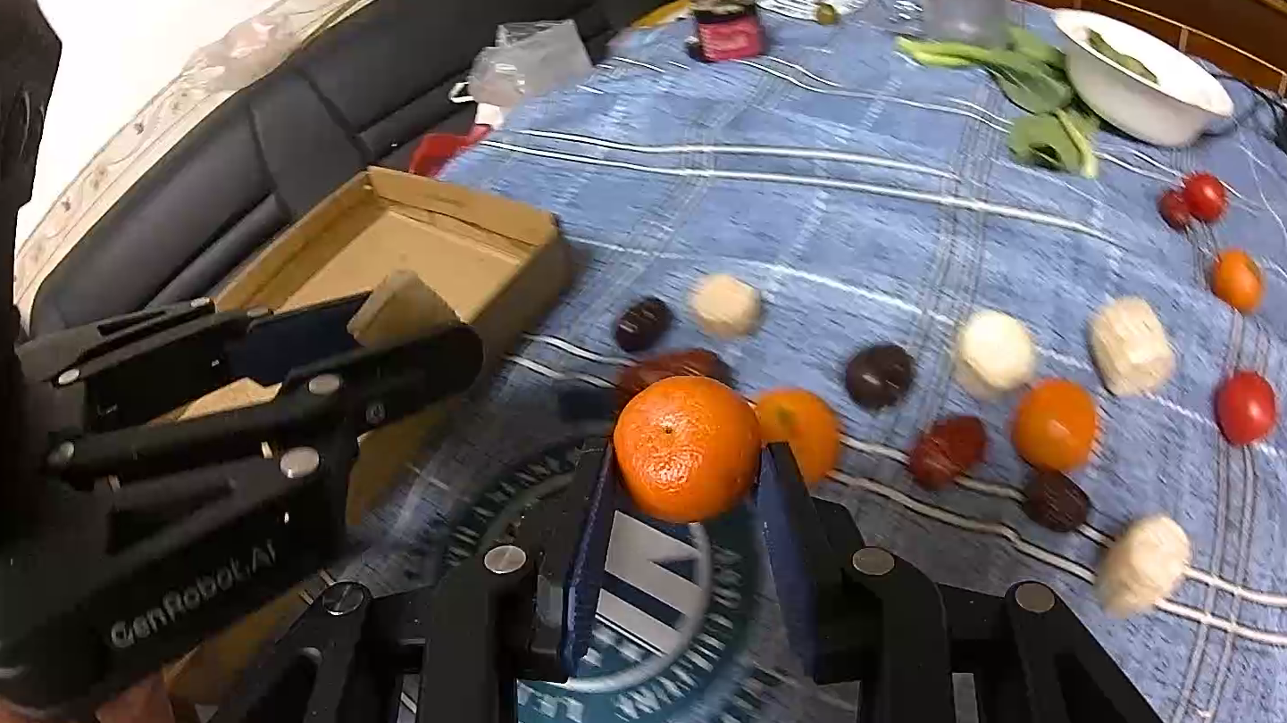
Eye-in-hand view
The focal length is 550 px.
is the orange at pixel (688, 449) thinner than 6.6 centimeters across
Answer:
Yes.
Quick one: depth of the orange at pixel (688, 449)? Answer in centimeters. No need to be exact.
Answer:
Roughly 11 centimeters.
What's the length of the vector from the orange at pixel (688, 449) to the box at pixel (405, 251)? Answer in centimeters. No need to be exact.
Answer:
Roughly 29 centimeters.
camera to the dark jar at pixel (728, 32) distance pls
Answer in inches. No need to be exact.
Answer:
Roughly 16 inches.
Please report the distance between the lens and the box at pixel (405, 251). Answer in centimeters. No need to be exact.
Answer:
Roughly 33 centimeters.
